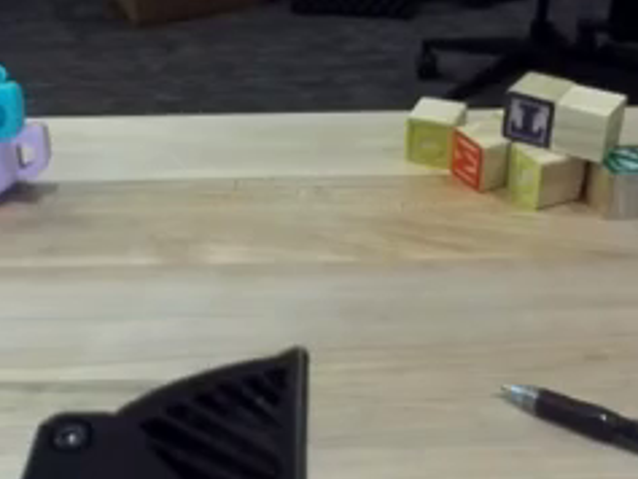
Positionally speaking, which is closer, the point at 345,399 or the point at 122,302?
the point at 345,399

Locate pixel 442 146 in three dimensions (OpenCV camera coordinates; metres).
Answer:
(0.074, -0.055, 0.594)

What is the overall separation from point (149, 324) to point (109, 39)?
280.6cm

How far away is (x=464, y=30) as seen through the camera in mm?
3148

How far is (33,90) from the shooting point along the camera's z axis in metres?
2.83

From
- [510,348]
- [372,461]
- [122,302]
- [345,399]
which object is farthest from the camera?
[122,302]

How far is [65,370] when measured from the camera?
447 mm

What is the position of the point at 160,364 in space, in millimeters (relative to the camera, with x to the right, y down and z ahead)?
(-73, 58, 450)

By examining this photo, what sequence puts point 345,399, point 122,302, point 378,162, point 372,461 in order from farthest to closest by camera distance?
1. point 378,162
2. point 122,302
3. point 345,399
4. point 372,461

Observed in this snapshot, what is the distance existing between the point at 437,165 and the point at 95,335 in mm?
240

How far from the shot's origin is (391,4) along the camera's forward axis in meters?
3.21

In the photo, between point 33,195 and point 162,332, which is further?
point 33,195

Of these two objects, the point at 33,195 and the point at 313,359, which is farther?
the point at 33,195

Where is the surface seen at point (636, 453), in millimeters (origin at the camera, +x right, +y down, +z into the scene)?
(130, 88, 399)

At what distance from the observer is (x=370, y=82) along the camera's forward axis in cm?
281.9

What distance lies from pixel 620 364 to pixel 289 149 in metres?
0.26

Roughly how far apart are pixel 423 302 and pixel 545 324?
6.0cm

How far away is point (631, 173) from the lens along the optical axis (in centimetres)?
53.6

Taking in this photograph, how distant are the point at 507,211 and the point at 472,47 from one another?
2.34 m

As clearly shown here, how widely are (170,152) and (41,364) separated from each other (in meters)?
0.21

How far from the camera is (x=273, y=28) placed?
318.1cm

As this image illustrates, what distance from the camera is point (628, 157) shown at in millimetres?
548

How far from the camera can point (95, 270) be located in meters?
0.51
